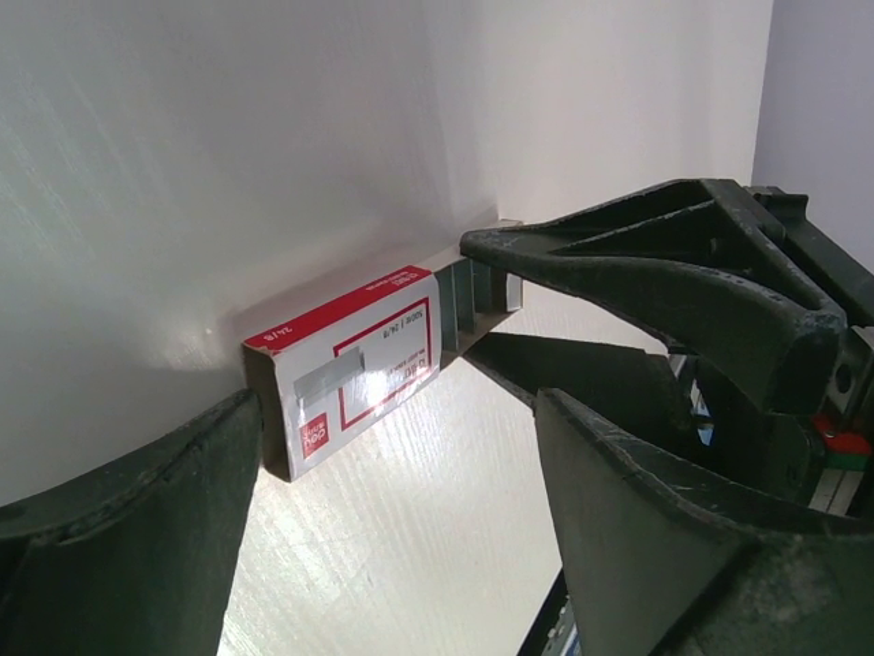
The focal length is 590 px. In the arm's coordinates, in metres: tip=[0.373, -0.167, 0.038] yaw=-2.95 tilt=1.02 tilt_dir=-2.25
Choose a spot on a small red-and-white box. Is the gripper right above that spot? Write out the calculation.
Small red-and-white box: pixel (359, 362)
Going straight down, the gripper lands at: (342, 384)
Gap right in the image: about 0.007 m
Gap up in the image: about 0.005 m
Image right, in the arm's axes = (cos(yaw), sin(yaw)) = (cos(-2.95), sin(-2.95)) = (-0.982, -0.190)
Image up, in the arm's axes = (-sin(yaw), cos(yaw)) = (0.190, -0.982)
Move = gap right * image right + gap up * image up = 0.007 * (-0.982, -0.190) + 0.005 * (0.190, -0.982) = (-0.006, -0.006) m
Goal = tip + move = (0.373, -0.167) + (-0.006, -0.006) = (0.367, -0.173) m
Distance to move = sqrt((-0.006)^2 + (-0.006)^2) = 0.008 m
Lined up (within 0.02 m)? 0.008 < 0.02, so yes
